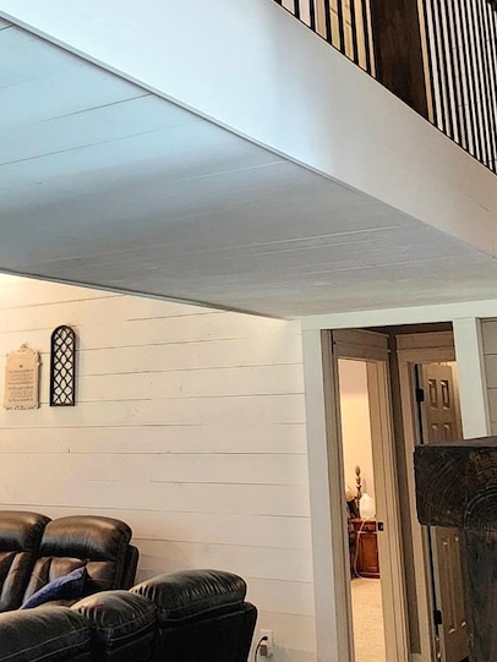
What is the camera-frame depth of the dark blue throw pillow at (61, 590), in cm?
429.7
